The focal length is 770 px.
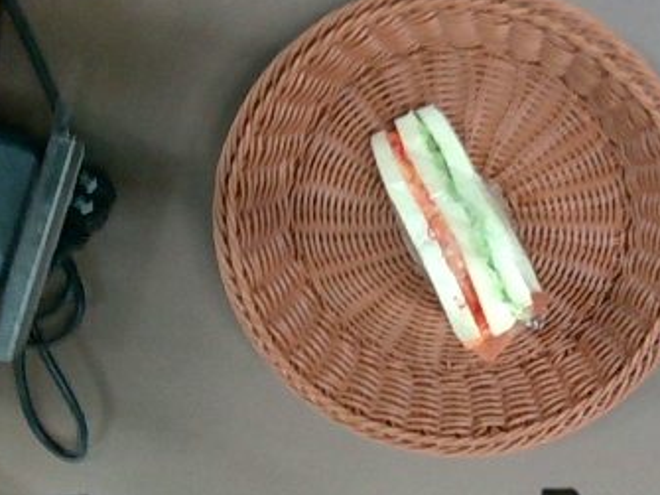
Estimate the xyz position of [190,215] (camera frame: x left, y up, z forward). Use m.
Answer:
(0.094, 0.022, 0.540)

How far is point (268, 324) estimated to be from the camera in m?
0.500

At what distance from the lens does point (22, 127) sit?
0.544 metres

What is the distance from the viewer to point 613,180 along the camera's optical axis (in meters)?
0.465

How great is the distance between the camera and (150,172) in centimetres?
53.6

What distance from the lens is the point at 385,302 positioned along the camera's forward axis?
1.696 ft

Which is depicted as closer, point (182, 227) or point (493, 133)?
point (493, 133)

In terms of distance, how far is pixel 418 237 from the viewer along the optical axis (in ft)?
1.379

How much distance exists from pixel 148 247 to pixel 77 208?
58 mm

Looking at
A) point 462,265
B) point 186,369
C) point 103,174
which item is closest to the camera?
point 462,265

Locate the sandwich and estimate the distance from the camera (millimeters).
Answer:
(456, 235), 408 millimeters

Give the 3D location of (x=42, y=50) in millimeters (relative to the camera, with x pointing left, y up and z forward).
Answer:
(186, 129, 526)

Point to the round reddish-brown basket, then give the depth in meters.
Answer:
(619, 150), 0.456 meters

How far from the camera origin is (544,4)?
40.3 centimetres

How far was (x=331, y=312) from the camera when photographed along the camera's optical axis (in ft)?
1.734

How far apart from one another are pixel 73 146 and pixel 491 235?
0.801 feet

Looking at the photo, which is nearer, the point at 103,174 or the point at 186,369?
the point at 103,174

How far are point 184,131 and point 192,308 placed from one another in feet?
0.416
